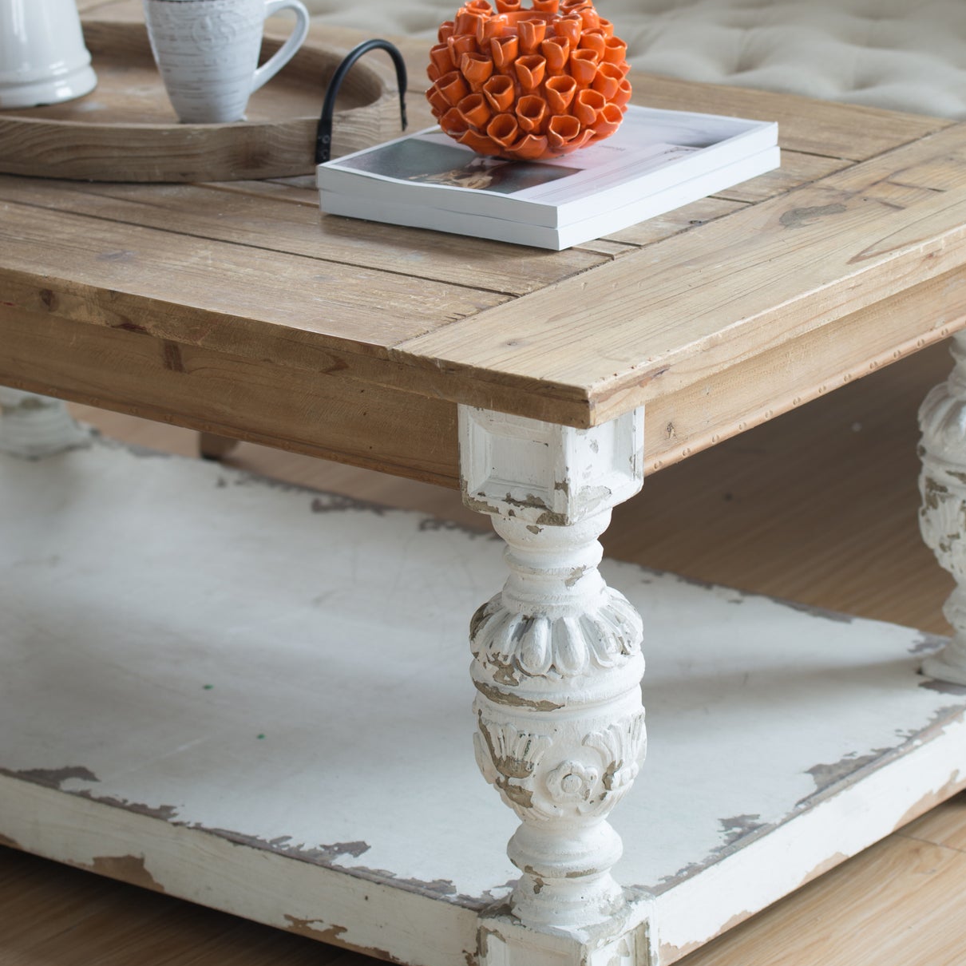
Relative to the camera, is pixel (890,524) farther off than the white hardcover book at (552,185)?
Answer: Yes
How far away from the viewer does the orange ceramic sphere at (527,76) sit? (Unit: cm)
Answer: I'd say 226 centimeters.
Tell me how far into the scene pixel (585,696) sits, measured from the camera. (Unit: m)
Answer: 2.11 meters from the camera.
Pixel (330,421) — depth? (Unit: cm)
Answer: The depth is 215 centimeters.
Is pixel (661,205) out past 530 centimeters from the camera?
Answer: No
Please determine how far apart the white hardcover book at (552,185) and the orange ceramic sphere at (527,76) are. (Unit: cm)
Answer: Just about 8 centimeters.
